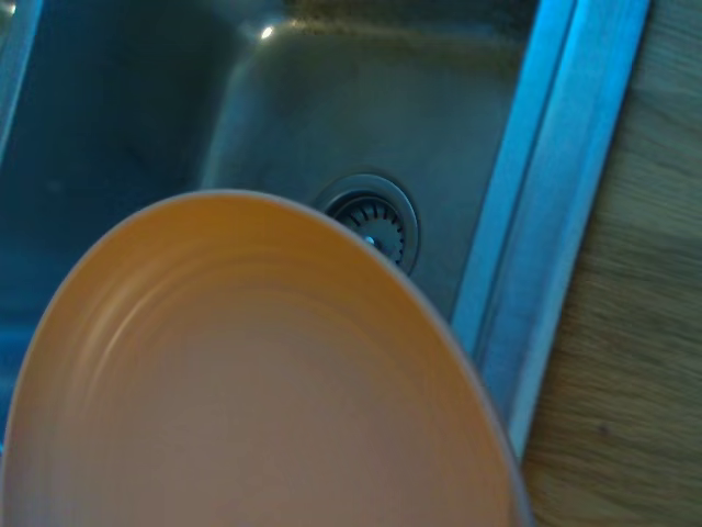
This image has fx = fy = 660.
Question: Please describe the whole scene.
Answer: A round orange dish fills the lower left of the view, partly covering a stainless steel sink. The sink's drain with its strainer shows just past the edge of the dish. A wooden counter runs along the right side.

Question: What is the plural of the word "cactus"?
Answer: Cacti or cactuses

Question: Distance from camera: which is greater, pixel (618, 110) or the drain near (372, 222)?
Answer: Of pixel (618, 110) and the drain near (372, 222), the more remote from the camera is the drain near (372, 222).

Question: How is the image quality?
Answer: Dim and slightly blurry, with a bluish tint

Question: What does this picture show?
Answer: An orange plate is held over a metal kitchen sink next to a wooden countertop.

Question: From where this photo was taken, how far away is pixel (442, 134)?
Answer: The depth of pixel (442, 134) is 50.4 cm.

